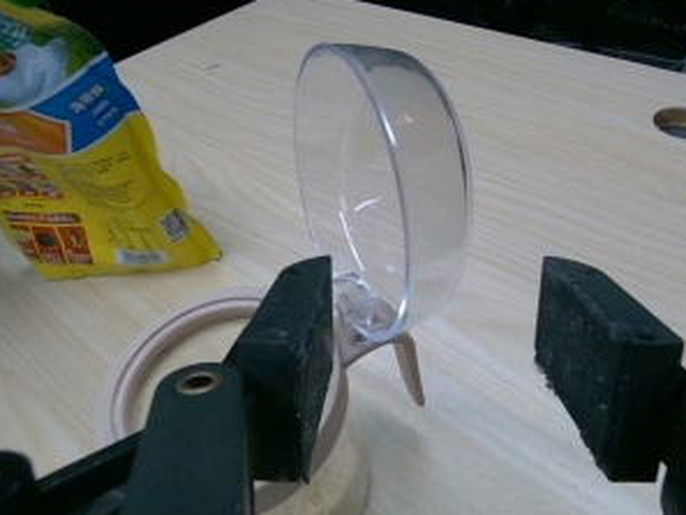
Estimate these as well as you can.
Question: What's the depth to point [276, 181] in centimetres? Just the number.
Answer: 39.4

Question: How far does the camera sit from point [112, 241] in centimetres? Just the number.
Answer: 32.2

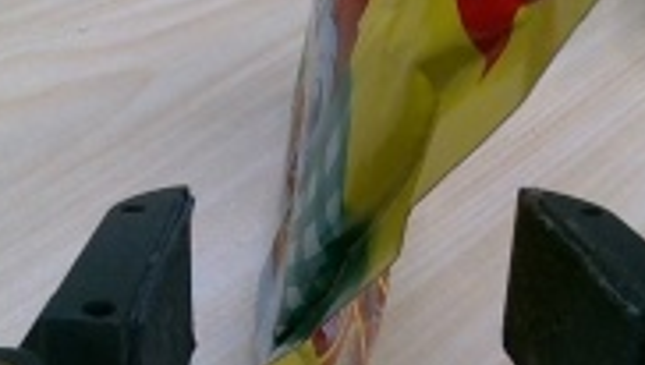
Question: What's the depth to point [83, 54] in centimetres? Just the number.
Answer: 23.7

Question: How far does the camera sit from point [458, 349] in centimetres? Just the number.
Answer: 18.8

